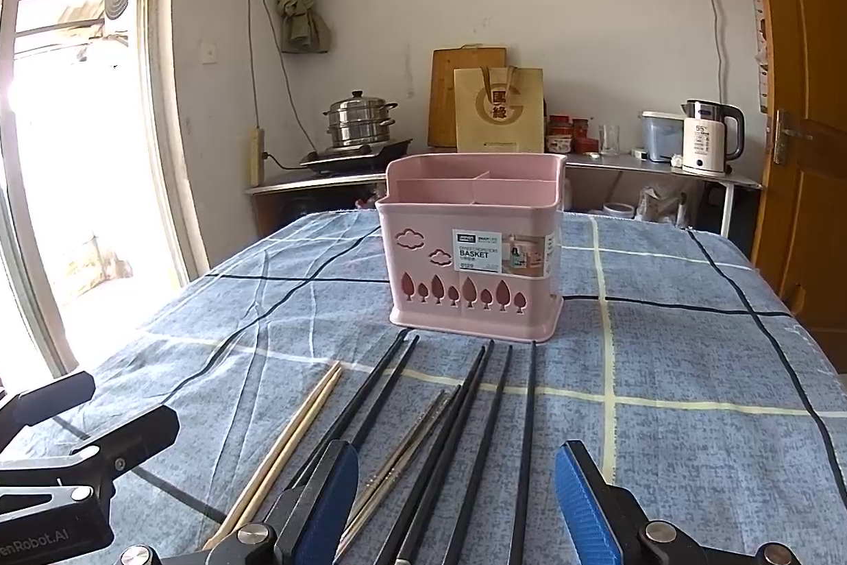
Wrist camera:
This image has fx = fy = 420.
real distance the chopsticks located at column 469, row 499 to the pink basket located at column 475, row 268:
7.1 inches.
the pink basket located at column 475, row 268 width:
5.6 inches.
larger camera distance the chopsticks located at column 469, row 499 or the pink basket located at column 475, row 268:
The pink basket.
